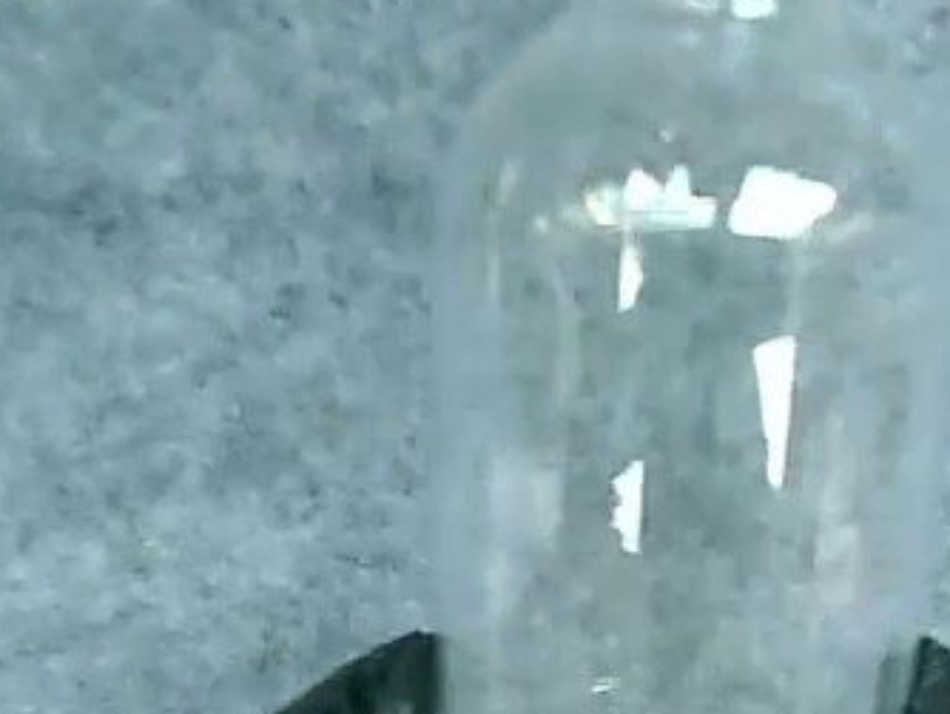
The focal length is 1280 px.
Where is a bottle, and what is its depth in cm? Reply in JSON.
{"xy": [701, 226], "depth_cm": 11.5}
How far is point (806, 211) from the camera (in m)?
0.115
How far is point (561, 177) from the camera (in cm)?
11.6
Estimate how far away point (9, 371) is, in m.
0.133
